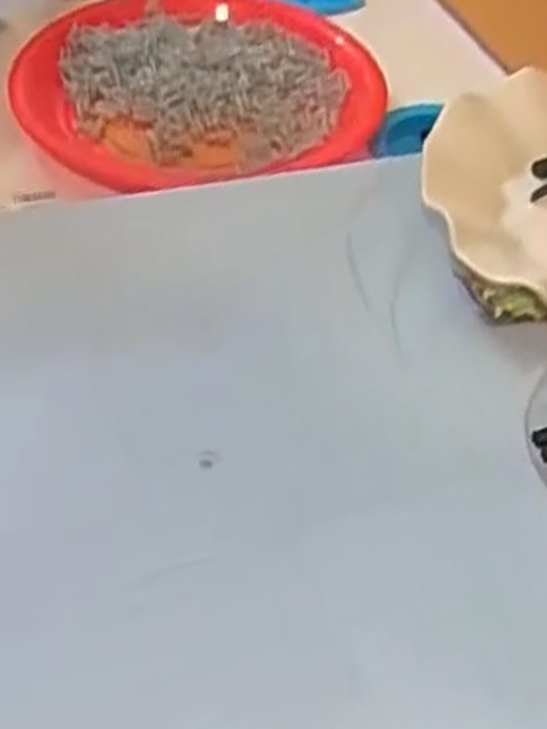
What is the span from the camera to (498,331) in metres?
0.435

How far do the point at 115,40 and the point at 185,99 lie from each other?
0.257 ft

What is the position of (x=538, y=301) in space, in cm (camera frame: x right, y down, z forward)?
(11.0, -2.6, 43.3)

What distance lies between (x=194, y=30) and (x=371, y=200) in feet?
0.916

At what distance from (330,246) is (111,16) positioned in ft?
1.089

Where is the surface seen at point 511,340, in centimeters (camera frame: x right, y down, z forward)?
(9.9, -0.9, 43.3)

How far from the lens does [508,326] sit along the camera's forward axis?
1.429 feet

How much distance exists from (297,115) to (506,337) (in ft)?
0.886

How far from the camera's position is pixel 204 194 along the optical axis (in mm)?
469

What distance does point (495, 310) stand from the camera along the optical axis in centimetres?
42.5

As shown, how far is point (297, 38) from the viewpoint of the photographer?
67.9 centimetres

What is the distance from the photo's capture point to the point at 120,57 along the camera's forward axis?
2.188 feet

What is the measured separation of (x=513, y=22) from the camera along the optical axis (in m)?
1.148

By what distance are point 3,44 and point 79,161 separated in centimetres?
15.3

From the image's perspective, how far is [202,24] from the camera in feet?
2.275

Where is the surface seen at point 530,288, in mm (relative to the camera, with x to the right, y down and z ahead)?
(105, -31, 428)

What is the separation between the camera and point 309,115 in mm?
647

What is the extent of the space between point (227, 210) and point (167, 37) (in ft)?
0.877
